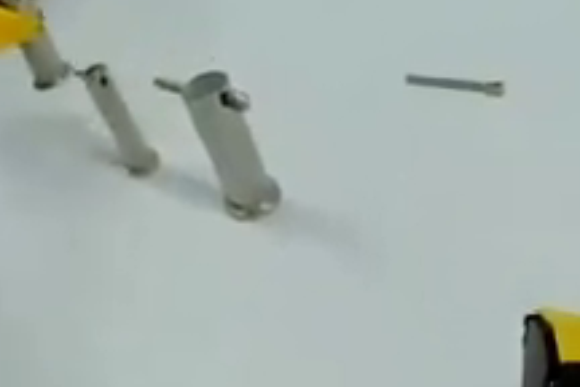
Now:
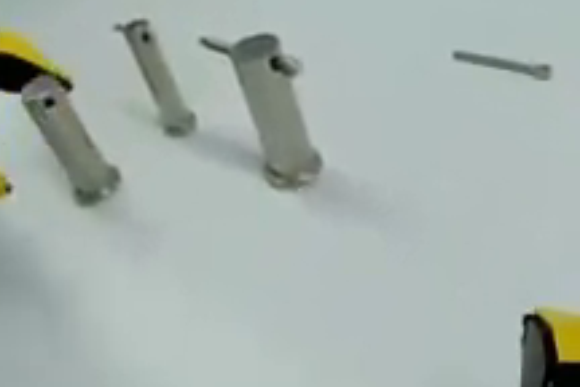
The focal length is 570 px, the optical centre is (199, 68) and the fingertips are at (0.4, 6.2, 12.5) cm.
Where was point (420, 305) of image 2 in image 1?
[385, 324]
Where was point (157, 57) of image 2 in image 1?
[115, 100]
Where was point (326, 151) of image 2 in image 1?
[282, 181]
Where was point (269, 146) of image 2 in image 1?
[227, 179]
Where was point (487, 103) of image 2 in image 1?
[443, 123]
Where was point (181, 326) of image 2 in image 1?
[150, 357]
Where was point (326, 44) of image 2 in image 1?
[281, 77]
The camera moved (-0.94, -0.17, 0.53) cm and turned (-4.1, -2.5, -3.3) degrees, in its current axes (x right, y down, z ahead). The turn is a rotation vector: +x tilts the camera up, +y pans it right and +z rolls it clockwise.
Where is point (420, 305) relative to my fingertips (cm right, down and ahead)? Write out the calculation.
Match in image 1: (385, 324)
Lens distortion: too large to triangulate
Depth ≈ 16.9 cm
Right of the camera ≈ 7.4 cm
Down from the camera ≈ 7.9 cm
From the fingertips = (right, down, depth) - fingertips = (7.4, 7.9, 16.9) - (0.4, 6.2, 12.5) = (7.0, 1.7, 4.4) cm
Is that point where the fingertips would close? no
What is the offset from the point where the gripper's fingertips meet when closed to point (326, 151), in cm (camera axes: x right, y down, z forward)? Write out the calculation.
Match in image 1: (282, 181)
Lens distortion: too large to triangulate
Depth ≈ 24.8 cm
Right of the camera = (x - centre x) · depth / focal length = (326 - 199) · 24.8 / 570 = 5.5 cm
Down from the camera = (y - centre y) · depth / focal length = (151 - 68) · 24.8 / 570 = 3.6 cm
From the fingertips = (right, down, depth) - fingertips = (5.5, 3.6, 24.8) - (0.4, 6.2, 12.5) = (5.1, -2.6, 12.3) cm
Is that point where the fingertips would close? no
